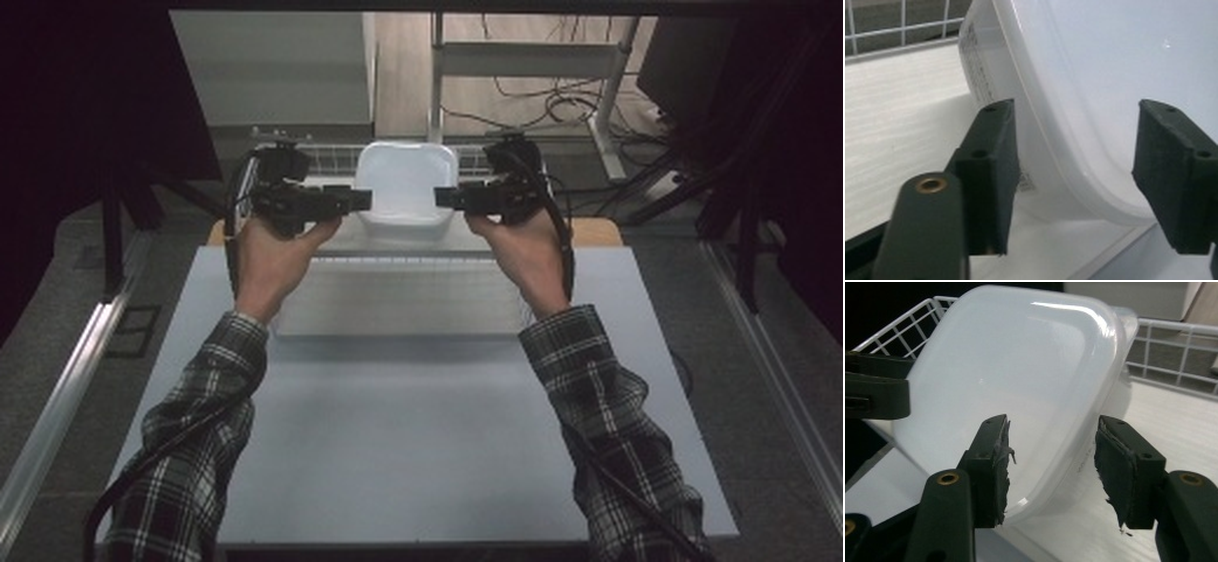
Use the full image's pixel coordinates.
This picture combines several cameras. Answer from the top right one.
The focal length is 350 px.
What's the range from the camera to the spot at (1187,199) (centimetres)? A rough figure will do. 8 centimetres
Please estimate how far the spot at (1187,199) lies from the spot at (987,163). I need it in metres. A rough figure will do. 0.05 metres
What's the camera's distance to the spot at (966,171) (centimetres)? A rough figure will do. 8 centimetres
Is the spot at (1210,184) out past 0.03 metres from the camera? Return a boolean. true
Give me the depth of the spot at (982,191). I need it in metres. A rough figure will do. 0.08 metres
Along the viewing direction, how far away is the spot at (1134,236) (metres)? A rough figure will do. 0.39 metres
